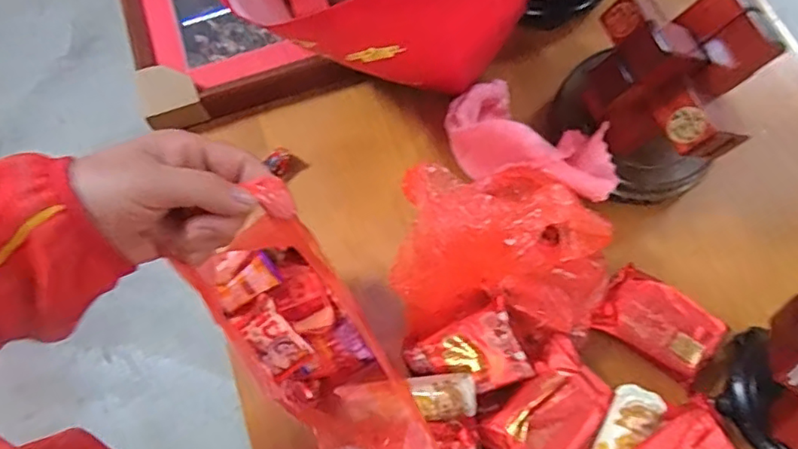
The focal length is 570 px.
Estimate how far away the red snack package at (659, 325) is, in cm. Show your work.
Edges: (607, 289), (714, 354)
Physical size: about 13.2 cm
Size in the image = sqrt((714 - 607)^2 + (354 - 289)^2) = 125 px
Depth = focal length * physical size / size in the image = 570 * 13.2 / 125 = 60.2 cm
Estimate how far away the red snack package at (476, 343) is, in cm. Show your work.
Edges: (406, 363), (509, 317)
Physical size: about 11.2 cm
Size in the image = sqrt((509 - 406)^2 + (363 - 317)^2) = 113 px
Depth = focal length * physical size / size in the image = 570 * 11.2 / 113 = 56.5 cm
